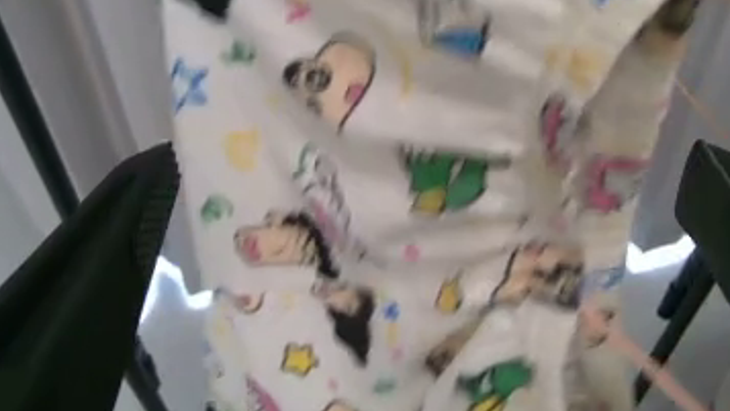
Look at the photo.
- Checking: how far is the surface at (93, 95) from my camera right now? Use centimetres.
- 102.3cm
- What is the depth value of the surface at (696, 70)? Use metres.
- 1.119m
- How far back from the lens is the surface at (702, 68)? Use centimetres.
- 111.9cm
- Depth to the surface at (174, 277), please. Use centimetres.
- 135.5cm
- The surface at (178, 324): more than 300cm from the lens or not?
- nope
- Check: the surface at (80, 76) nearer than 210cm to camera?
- yep
